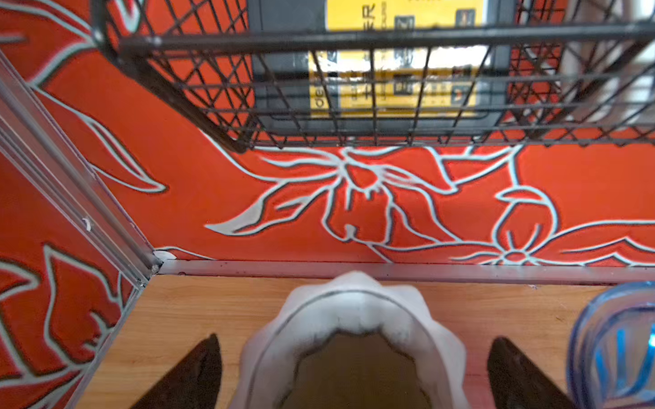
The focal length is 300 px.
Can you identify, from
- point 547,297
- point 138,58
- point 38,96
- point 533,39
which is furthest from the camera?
point 547,297

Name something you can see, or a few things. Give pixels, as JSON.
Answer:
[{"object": "white vase", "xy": [353, 299]}]

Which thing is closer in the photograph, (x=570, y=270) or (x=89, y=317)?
(x=570, y=270)

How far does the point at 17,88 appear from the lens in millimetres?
292

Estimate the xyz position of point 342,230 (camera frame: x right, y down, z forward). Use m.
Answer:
(0.020, 0.028, 0.382)

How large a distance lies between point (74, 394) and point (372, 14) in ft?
1.627

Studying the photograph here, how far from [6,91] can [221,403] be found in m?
0.329

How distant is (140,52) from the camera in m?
0.069

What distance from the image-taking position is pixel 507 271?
37.3cm

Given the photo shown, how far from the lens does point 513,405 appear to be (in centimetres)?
8.1

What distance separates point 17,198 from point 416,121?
15.75 inches

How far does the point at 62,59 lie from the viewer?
27.5 centimetres

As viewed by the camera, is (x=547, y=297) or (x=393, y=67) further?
(x=547, y=297)

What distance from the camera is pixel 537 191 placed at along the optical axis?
301mm

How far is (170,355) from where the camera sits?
1.171 ft

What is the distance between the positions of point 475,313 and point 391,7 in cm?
32.8

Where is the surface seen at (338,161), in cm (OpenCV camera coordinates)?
(1.3, -4.3, 31.2)

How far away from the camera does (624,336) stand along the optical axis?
116 mm
